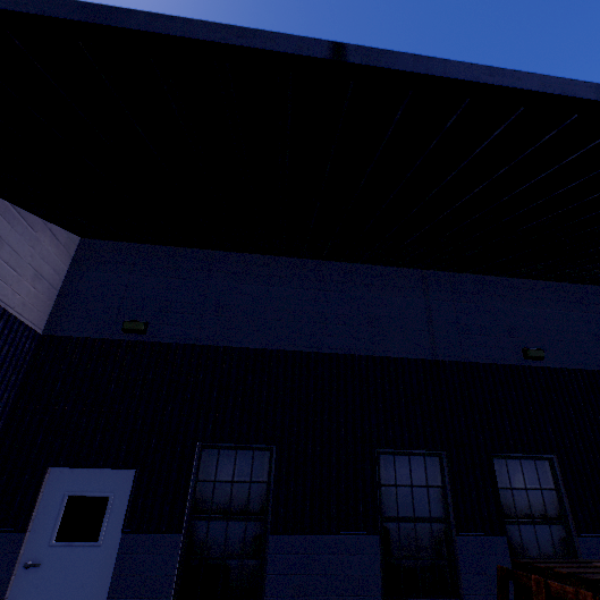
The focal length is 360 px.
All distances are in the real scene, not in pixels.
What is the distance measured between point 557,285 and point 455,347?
12.7 ft

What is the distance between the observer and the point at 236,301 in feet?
28.2

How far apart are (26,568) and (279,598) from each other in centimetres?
413

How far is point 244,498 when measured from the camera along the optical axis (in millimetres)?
6812

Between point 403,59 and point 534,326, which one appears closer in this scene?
point 403,59

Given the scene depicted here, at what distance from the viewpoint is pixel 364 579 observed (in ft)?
20.3

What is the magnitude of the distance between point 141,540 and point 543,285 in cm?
1089

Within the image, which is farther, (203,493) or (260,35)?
(203,493)

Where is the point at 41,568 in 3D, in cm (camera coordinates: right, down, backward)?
(-420, 439, -611)

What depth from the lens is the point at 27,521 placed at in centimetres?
629

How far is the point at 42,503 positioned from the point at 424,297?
8.81 meters

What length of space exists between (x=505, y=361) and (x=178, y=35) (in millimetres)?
8767

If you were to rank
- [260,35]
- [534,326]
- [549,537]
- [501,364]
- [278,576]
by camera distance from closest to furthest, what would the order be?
[260,35] < [278,576] < [549,537] < [501,364] < [534,326]

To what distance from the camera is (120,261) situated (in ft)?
29.1

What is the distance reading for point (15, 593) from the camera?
5.95 meters

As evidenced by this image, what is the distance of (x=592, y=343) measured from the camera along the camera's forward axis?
28.8ft

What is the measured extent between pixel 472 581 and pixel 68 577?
689cm

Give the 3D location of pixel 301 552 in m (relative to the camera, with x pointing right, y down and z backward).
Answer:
(0.03, 4.47, -6.33)

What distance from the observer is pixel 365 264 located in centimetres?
938

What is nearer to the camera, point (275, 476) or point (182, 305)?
point (275, 476)

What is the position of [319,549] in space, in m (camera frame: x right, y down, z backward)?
(0.35, 4.46, -6.37)

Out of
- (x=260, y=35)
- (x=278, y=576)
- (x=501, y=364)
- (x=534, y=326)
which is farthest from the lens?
(x=534, y=326)

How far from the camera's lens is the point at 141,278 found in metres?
8.69
